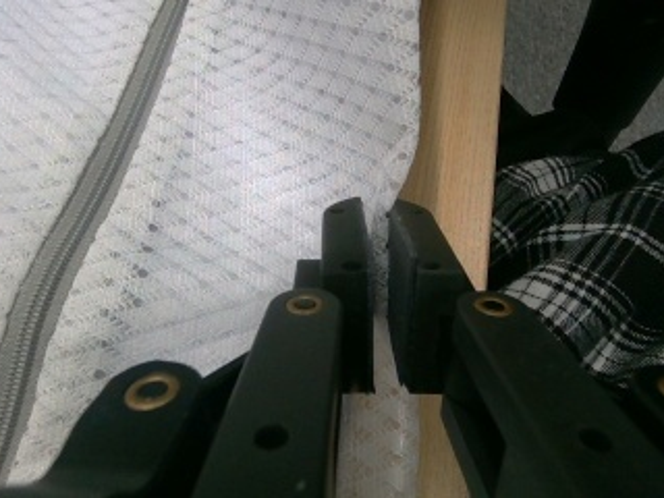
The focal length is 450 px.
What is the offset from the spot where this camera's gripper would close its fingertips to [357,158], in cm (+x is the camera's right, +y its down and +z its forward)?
(-0.5, -2.9, 2.5)

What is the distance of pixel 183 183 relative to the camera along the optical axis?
0.14 m

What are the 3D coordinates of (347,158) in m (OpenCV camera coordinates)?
(0.005, -0.028, 0.138)

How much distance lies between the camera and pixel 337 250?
0.09m

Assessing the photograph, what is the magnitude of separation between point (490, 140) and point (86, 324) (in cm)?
13.7

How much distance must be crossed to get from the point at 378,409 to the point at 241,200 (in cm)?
7.5

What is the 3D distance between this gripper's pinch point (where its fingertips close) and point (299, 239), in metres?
0.04

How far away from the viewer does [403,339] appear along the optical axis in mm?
87

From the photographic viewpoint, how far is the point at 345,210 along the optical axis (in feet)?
0.35

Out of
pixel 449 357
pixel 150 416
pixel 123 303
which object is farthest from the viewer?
pixel 123 303

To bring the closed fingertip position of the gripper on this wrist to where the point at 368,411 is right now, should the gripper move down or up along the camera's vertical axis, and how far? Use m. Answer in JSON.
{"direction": "down", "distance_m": 0.036}

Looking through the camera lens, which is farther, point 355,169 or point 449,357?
point 355,169

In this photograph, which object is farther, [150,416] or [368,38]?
[368,38]

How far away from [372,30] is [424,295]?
9.9cm

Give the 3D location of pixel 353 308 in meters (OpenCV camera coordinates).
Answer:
(0.004, 0.011, 0.085)

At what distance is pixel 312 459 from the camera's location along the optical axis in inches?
1.93

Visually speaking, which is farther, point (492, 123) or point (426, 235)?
point (492, 123)

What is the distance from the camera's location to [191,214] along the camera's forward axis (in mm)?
135

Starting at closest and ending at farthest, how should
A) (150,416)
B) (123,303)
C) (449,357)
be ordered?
(150,416)
(449,357)
(123,303)

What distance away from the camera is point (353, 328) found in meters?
0.09

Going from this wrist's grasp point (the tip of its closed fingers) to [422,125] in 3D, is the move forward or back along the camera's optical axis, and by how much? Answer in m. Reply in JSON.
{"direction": "forward", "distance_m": 0.039}

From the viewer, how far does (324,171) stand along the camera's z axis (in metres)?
0.14

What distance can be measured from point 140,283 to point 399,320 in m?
0.08

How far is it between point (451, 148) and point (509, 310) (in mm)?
87

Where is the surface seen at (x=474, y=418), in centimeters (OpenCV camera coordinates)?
(2.3, 2.7, 7.1)

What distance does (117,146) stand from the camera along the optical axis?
0.476 ft

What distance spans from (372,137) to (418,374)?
7.5 centimetres
